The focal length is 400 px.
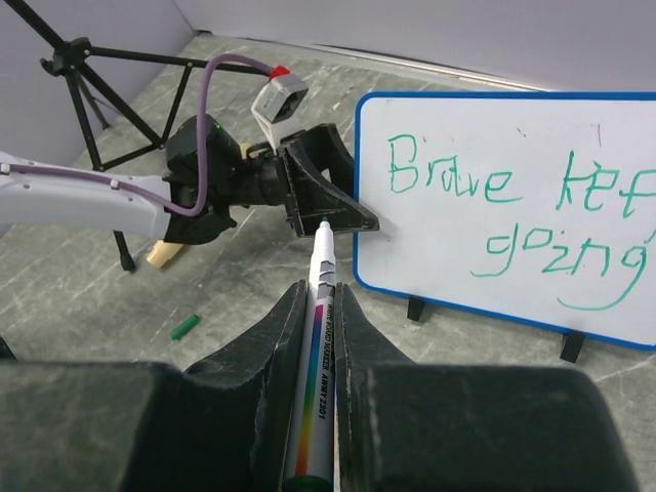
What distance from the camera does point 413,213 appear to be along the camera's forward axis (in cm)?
40.9

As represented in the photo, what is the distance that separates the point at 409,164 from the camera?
15.50 inches

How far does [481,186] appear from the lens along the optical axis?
37.0 centimetres

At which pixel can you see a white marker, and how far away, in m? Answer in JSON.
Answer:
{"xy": [321, 261], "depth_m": 0.155}

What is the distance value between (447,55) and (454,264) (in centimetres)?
37.3

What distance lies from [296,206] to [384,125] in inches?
4.67

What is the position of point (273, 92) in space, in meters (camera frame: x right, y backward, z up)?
(-0.061, -0.391, 0.147)

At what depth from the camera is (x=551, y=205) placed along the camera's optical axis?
34.8 cm

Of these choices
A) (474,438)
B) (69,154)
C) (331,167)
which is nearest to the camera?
(474,438)

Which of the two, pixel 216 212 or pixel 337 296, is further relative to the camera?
pixel 216 212

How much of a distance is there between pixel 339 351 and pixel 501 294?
1.132 feet

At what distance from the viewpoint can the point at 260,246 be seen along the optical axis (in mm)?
571

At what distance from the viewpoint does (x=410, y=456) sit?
0.031 metres

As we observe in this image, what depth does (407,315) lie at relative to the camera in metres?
0.455

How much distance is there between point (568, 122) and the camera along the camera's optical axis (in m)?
0.323

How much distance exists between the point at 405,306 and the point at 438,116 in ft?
0.692

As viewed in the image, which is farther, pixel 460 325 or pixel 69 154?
pixel 69 154

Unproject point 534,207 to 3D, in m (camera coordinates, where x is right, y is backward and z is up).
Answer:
(0.176, -0.355, 0.032)
